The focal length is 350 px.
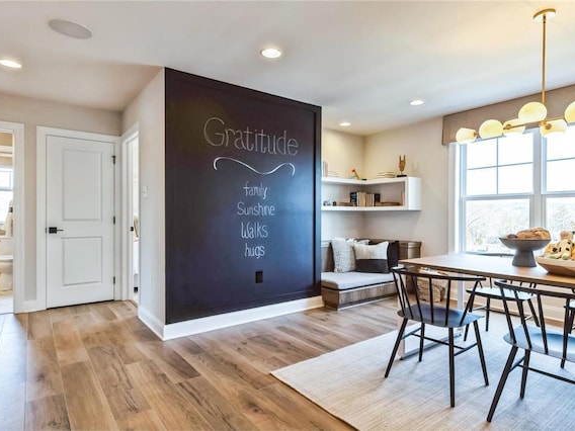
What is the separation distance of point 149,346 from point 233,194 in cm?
156

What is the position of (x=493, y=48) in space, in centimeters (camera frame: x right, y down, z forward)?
(160, -130, 269)

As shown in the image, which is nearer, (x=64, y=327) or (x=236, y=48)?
(x=236, y=48)

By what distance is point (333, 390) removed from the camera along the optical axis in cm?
220

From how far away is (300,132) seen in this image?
411 centimetres

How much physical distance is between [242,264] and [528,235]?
2475mm

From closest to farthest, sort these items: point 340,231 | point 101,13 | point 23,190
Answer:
point 101,13, point 23,190, point 340,231

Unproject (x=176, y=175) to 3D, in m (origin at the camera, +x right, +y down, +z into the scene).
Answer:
(-1.00, -0.36, 3.21)

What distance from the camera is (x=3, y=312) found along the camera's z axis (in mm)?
4032

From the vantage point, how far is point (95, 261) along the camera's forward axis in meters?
4.44

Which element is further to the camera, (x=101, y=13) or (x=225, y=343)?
(x=225, y=343)

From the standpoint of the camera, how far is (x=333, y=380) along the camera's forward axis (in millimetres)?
2316

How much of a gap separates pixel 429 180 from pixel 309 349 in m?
3.10

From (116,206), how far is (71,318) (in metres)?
1.44

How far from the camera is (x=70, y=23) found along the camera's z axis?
2401 mm

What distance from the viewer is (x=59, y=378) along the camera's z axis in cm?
240

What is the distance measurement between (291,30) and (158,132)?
1540mm

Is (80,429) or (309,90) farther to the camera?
(309,90)

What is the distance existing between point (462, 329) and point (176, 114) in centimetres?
327

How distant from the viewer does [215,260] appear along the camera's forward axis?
11.3 ft

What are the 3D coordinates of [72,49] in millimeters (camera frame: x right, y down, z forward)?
(-1672, -1296, 2775)

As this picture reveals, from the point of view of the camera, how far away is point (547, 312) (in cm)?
370

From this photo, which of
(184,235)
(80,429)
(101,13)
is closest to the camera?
(80,429)
